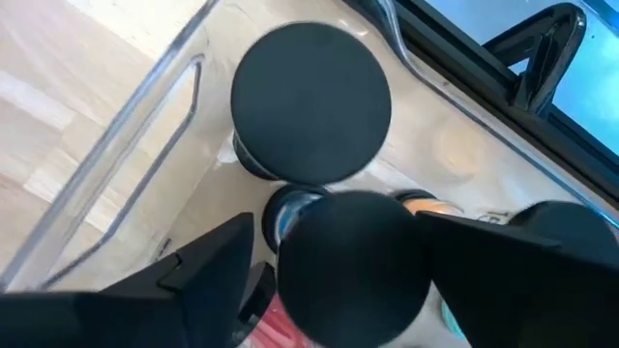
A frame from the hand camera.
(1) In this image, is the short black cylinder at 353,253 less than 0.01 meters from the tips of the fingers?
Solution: No.
